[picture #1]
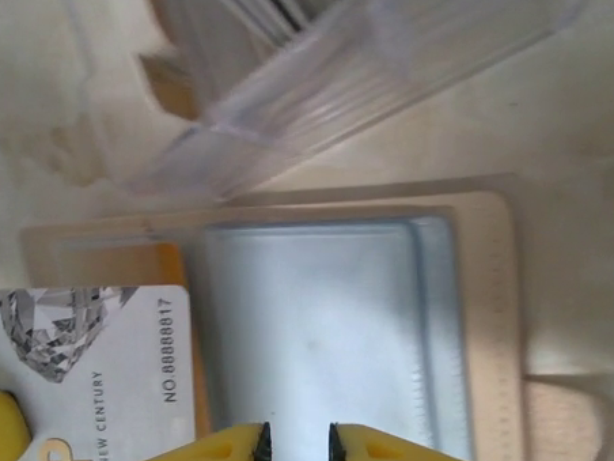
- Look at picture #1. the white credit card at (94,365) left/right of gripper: Left.
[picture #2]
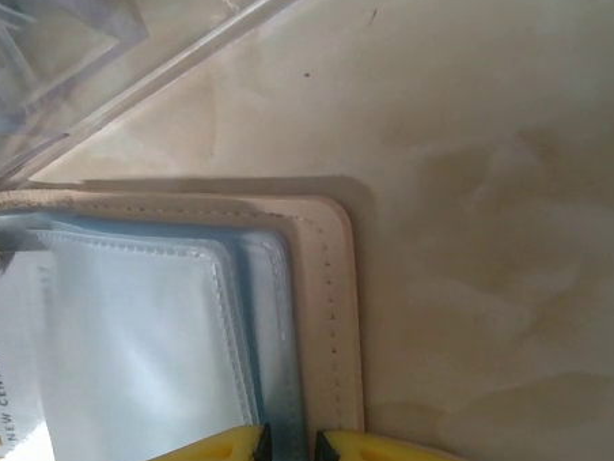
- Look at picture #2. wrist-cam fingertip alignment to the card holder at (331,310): Right 0.005 m, then up 0.028 m.
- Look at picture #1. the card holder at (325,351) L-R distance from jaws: Right 0.007 m.
